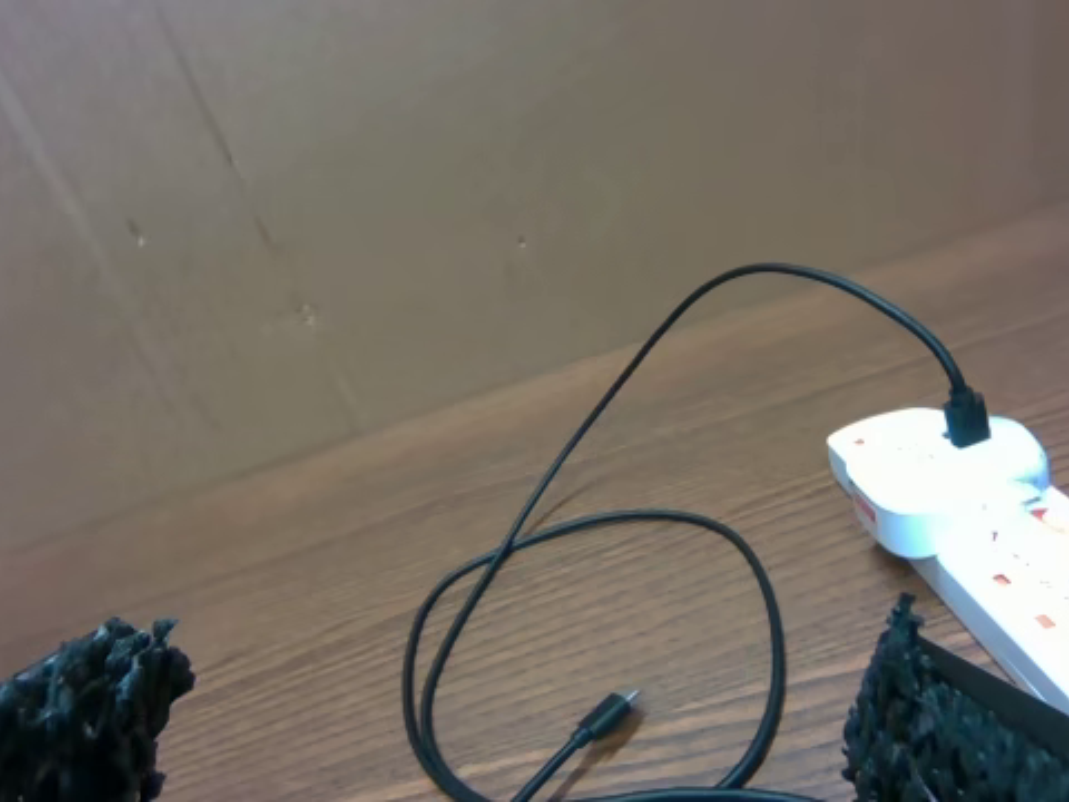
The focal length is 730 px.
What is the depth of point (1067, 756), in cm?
6.2
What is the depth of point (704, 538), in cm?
38.2
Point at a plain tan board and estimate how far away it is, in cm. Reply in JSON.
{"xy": [522, 159], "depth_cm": 56.9}
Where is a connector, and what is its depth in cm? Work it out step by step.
Location: (967, 422)
Edges: (961, 388), (971, 443)
Size in pixels = √((971 − 961)² + (443 − 388)²) = 56 px
Real size ≈ 2.2 cm
Depth = focal length × real size / size in pixels = 730 × 2.2 / 56 = 28.7 cm
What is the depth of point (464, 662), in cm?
36.2
